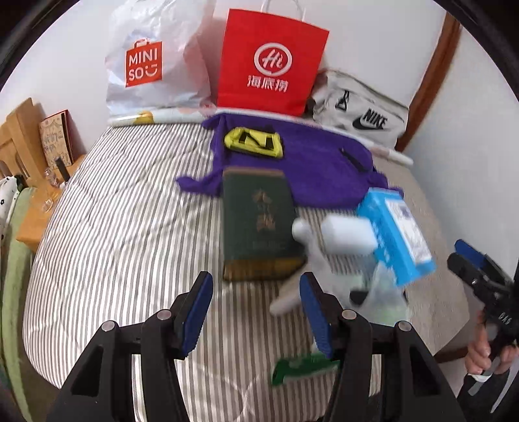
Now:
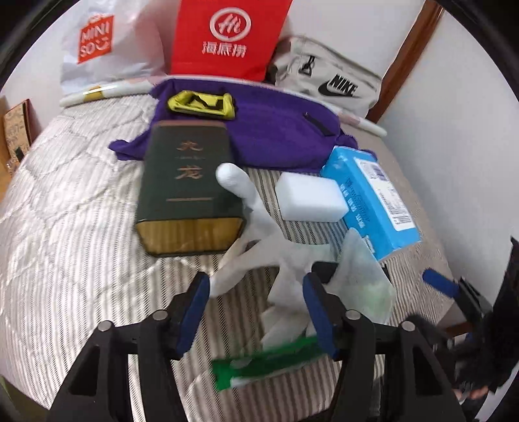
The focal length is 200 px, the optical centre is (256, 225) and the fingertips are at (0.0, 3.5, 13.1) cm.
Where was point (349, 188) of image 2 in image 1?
[379, 227]
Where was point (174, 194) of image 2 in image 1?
[254, 239]
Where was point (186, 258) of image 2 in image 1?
[253, 283]
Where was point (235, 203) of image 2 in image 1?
[299, 248]
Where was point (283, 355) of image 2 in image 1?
[322, 359]
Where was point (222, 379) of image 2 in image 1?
[277, 377]
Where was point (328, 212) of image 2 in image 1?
[362, 248]
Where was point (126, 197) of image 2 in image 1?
[196, 229]
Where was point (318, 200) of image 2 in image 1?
[355, 239]
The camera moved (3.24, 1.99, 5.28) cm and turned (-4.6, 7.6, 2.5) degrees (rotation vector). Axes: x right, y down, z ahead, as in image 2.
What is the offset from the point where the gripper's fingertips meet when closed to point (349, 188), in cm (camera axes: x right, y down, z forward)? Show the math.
Match in image 1: (379, 227)
Lens distortion: too large to triangulate
Depth by eye: about 23.0 cm
Right of the camera: about 11.8 cm
Down from the camera: about -4.7 cm
From the fingertips = (right, down, depth) - fingertips = (11.8, -4.7, 23.0) - (0.0, 3.5, 13.1) = (11.8, -8.2, 9.9) cm
Between the fingers? no
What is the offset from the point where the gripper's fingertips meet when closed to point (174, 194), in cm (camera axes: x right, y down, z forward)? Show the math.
Match in image 1: (254, 239)
Lens distortion: too large to triangulate
Depth by eye: about 12.7 cm
Right of the camera: about -5.6 cm
Down from the camera: about -2.1 cm
From the fingertips = (right, down, depth) - fingertips = (-5.6, -2.1, 12.7) - (0.0, 3.5, 13.1) = (-5.6, -5.6, -0.4) cm
Between the fingers? no
